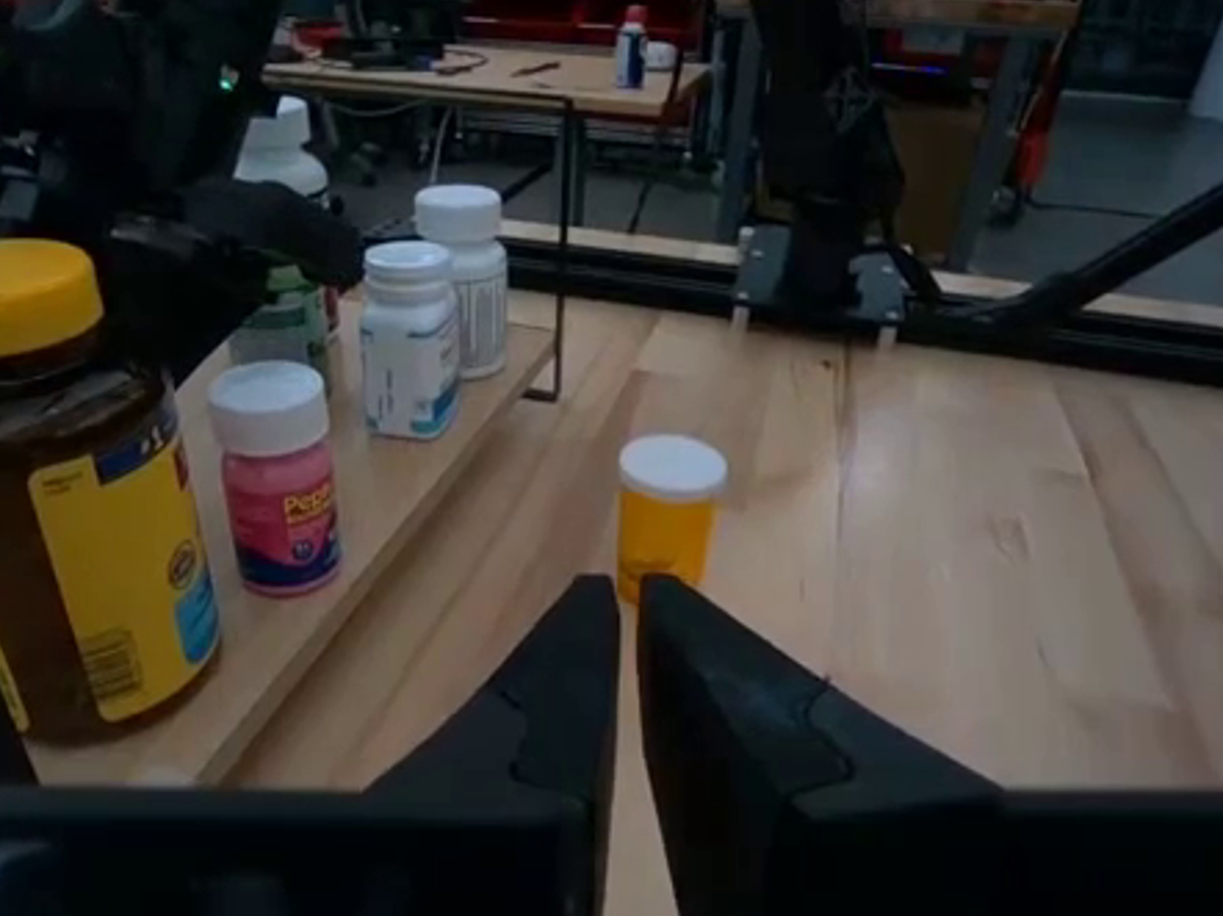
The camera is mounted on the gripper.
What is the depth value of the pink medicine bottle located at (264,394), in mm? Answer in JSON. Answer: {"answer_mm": 294}
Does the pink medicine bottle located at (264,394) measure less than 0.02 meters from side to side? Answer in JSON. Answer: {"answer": false}
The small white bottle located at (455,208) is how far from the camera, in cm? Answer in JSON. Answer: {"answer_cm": 44.0}
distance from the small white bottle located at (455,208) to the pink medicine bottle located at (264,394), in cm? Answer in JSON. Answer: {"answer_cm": 18.4}
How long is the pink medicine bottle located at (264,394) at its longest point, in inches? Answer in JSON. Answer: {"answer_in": 3.3}
